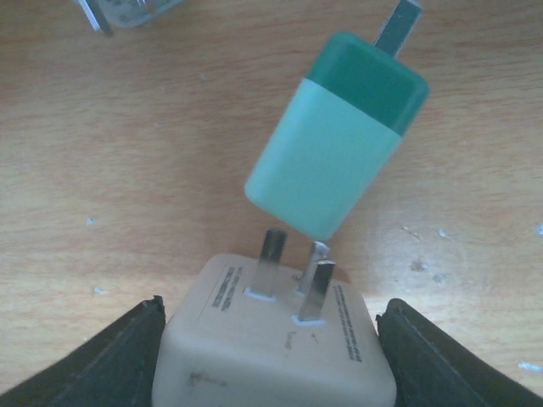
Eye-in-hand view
distance camera to the point at column 198, row 172	12.1 centimetres.
nearest to cam (the point at column 423, row 328|the point at column 520, row 204)	The point at column 423, row 328.
camera-to-point at column 512, row 289 distance	12.0 centimetres.
measured distance the point at column 453, row 47 to the point at column 423, row 328	8.6 centimetres.
the point at column 453, row 47 z-depth	10.5 centimetres.
